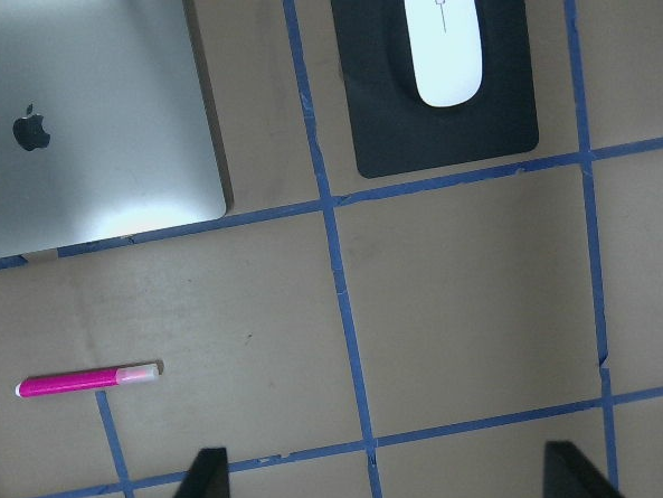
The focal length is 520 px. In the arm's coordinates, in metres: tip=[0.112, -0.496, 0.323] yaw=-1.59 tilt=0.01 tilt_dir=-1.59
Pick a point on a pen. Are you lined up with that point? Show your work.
Pen: at (87, 381)
Going straight down, the gripper lands at: (353, 291)
Offset right in the picture ≈ -0.254 m
Offset up in the picture ≈ -0.079 m
Picture right, in the arm's axes = (cos(yaw), sin(yaw)) = (cos(-1.59), sin(-1.59)) = (-0.019, -1.000)
Picture up, in the arm's axes = (-sin(yaw), cos(yaw)) = (1.000, -0.019)
Move = offset right × picture right + offset up × picture up = -0.254 × (-0.019, -1.000) + (-0.079) × (1.000, -0.019) = (-0.074, 0.256) m
Goal = tip + move = (0.112, -0.496) + (-0.074, 0.256) = (0.038, -0.240) m
Distance to move = √((-0.074)² + 0.256²) = 0.266 m
Lined up (within 0.02 m)? 0.266 ≥ 0.02, so no
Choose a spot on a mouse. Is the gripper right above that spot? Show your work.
Mouse: at (444, 55)
Going straight down, the gripper lands at: (353, 291)
Offset right in the picture ≈ 0.082 m
Offset up in the picture ≈ 0.206 m
Picture right, in the arm's axes = (cos(yaw), sin(yaw)) = (cos(-1.59), sin(-1.59)) = (-0.019, -1.000)
Picture up, in the arm's axes = (-sin(yaw), cos(yaw)) = (1.000, -0.019)
Move = offset right × picture right + offset up × picture up = 0.082 × (-0.019, -1.000) + 0.206 × (1.000, -0.019) = (0.204, -0.086) m
Goal = tip + move = (0.112, -0.496) + (0.204, -0.086) = (0.316, -0.582) m
Distance to move = √(0.204² + (-0.086)²) = 0.221 m
Lined up (within 0.02 m)? 0.221 ≥ 0.02, so no
